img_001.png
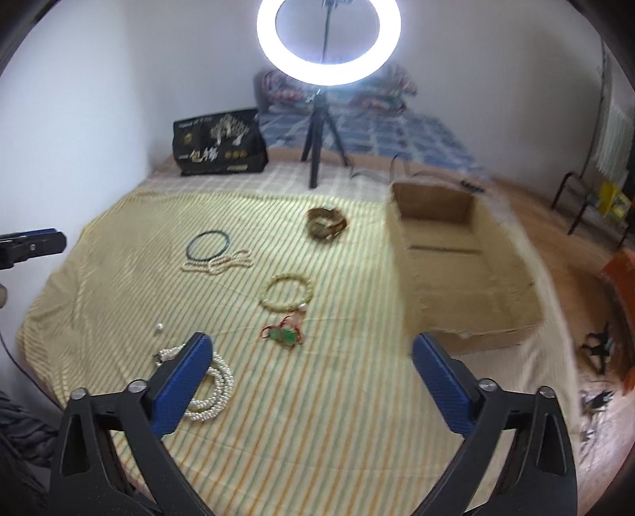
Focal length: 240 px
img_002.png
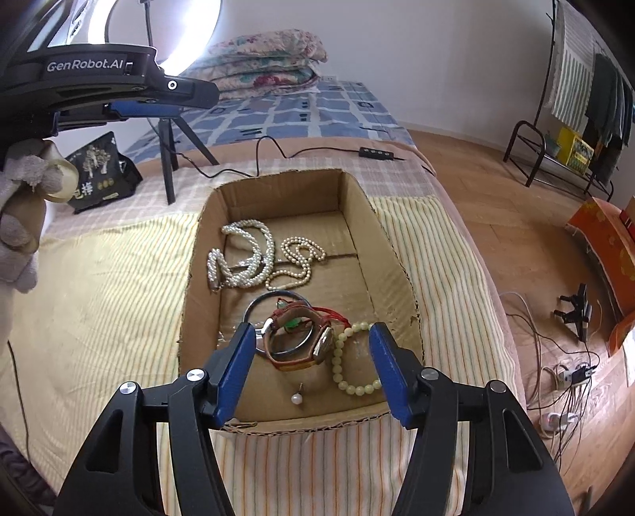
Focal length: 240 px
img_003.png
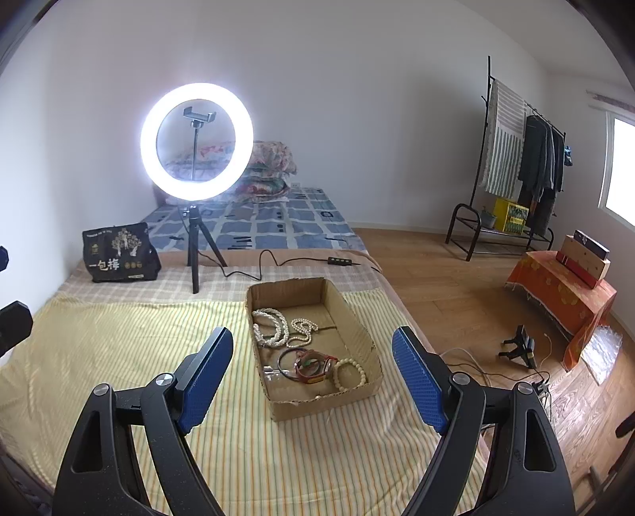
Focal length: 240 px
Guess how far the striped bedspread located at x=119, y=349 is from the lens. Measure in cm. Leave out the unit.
33.4
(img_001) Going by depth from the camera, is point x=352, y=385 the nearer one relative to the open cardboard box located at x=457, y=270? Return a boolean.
true
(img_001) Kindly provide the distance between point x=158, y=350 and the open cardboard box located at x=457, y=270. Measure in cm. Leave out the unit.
39.9
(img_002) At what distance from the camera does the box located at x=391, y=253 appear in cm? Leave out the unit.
20.2
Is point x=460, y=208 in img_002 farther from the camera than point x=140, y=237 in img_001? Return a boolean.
true
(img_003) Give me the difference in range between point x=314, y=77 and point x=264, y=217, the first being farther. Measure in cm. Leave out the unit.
26.9
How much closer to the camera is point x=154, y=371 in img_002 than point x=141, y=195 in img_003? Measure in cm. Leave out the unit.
76.9
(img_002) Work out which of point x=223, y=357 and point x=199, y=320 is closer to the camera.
point x=223, y=357
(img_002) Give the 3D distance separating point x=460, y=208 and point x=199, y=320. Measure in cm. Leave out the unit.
101.7
